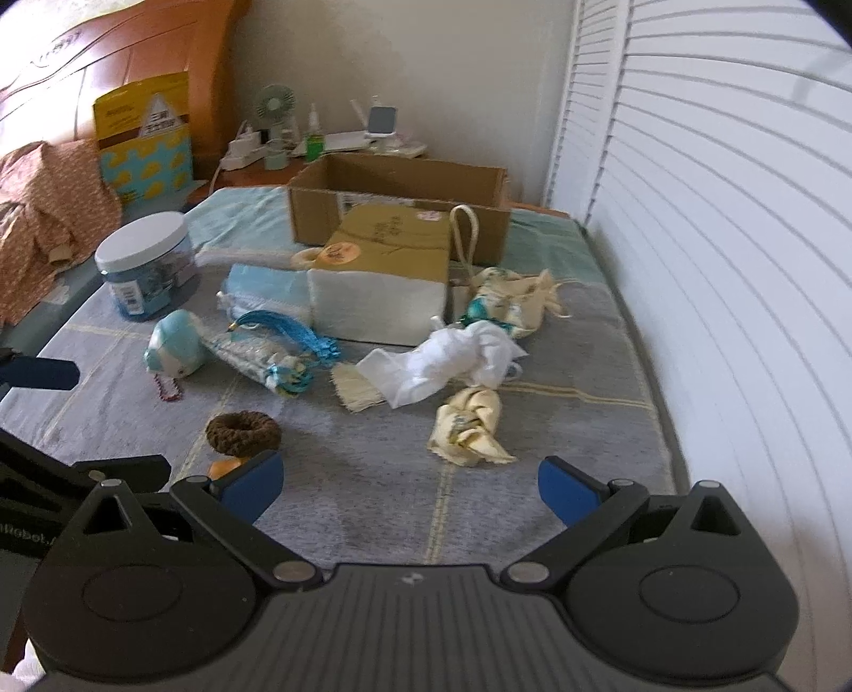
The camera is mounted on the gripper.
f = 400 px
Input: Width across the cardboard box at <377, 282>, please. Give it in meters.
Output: 0.092 meters
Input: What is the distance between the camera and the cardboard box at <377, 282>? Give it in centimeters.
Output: 26.2 centimeters
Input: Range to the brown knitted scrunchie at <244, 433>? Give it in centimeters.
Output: 20.1 centimeters
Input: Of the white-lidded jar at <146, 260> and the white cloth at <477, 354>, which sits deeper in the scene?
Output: The white-lidded jar
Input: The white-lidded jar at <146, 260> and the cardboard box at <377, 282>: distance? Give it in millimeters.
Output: 210 millimeters
